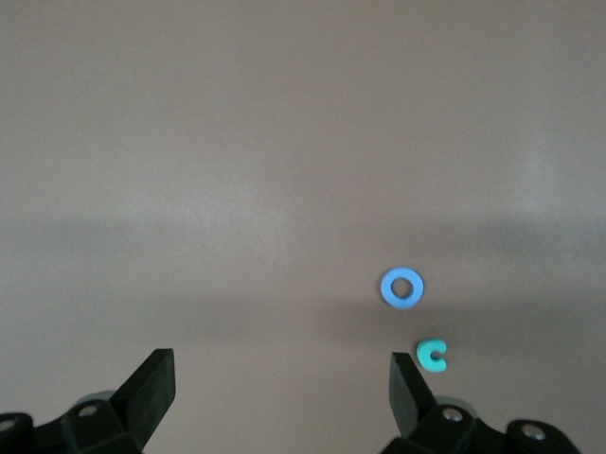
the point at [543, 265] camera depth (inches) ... 11.3
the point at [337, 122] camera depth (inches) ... 12.1
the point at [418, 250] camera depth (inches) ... 11.8
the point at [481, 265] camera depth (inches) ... 11.5
